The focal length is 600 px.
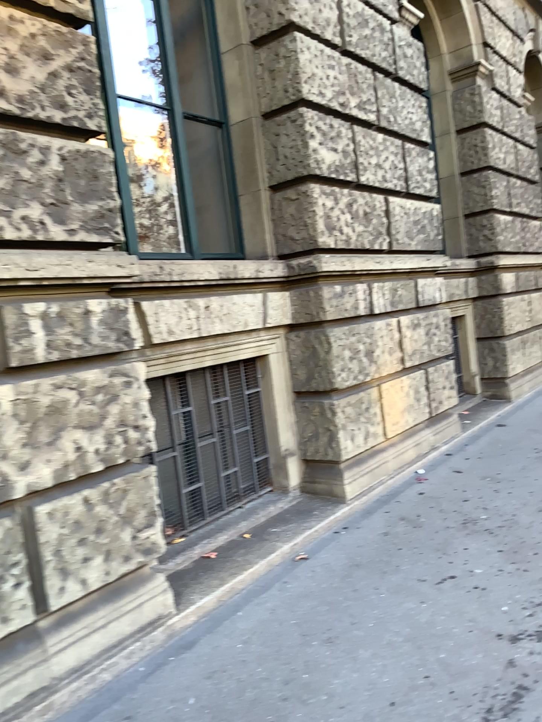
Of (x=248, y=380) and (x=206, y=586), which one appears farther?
(x=248, y=380)

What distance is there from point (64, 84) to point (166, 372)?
62.4 inches

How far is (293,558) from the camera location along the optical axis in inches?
139

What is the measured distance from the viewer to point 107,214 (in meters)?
2.81

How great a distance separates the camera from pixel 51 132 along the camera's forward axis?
8.43ft

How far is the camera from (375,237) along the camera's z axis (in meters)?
4.82

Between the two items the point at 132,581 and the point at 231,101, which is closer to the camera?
the point at 132,581

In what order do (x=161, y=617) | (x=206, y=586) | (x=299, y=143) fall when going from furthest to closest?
(x=299, y=143), (x=206, y=586), (x=161, y=617)

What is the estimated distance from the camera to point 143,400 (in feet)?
9.47

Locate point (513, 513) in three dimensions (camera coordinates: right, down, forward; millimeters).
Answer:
(1586, 1042, 3887)

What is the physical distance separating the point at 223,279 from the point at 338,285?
3.50ft

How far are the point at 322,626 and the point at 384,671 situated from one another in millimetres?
426

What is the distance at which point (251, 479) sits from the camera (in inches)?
169

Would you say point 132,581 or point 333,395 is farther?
point 333,395

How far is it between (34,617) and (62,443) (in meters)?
0.70

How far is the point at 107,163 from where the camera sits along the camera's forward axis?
2.80m

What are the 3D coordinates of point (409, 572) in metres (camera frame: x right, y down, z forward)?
(0.76, 1.20, 3.26)

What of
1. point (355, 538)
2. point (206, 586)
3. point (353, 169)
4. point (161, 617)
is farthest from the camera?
point (353, 169)

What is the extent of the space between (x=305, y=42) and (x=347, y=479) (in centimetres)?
316

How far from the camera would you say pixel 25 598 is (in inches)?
93.8

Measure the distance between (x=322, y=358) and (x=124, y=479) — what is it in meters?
1.95

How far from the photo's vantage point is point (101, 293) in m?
2.81

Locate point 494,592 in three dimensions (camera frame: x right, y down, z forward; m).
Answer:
(1.11, 1.19, 2.97)
